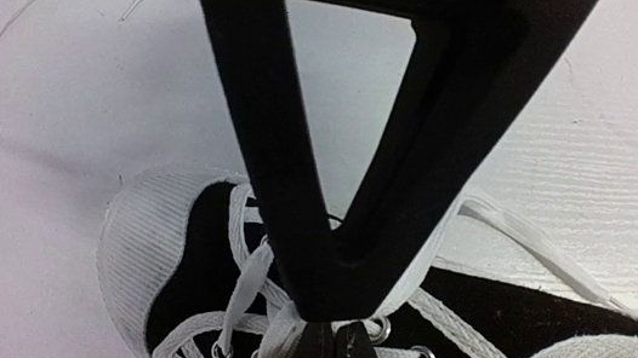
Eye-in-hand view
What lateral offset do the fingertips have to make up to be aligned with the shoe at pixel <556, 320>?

Best guess: 53mm right.

